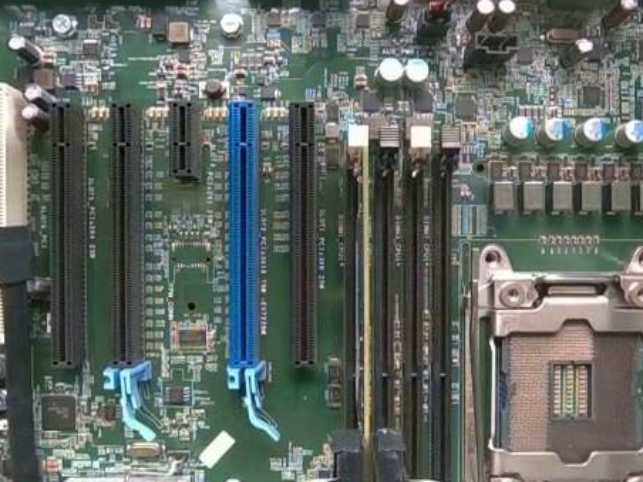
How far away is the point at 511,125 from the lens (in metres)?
0.194

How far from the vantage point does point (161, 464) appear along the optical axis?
19.7cm

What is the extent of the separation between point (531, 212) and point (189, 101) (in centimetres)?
12.5

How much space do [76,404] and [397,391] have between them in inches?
4.48

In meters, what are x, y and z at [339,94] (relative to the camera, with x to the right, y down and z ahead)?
(0.006, -0.052, 0.201)

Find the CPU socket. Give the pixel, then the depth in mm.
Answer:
(571,384), 195 mm

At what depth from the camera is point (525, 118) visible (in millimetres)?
194

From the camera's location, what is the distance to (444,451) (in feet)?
0.634

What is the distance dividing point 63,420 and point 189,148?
0.347 ft

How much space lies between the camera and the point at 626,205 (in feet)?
0.634

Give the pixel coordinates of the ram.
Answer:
(366, 285)

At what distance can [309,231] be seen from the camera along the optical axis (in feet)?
0.643

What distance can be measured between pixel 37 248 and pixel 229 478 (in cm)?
10.6

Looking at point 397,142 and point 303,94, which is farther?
point 303,94

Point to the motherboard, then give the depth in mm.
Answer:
[179,285], 199 mm

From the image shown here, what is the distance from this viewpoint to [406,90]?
201mm

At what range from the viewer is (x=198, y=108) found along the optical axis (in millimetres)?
197

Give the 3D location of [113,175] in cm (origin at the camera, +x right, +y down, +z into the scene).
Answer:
(-7.1, -2.2, 19.5)
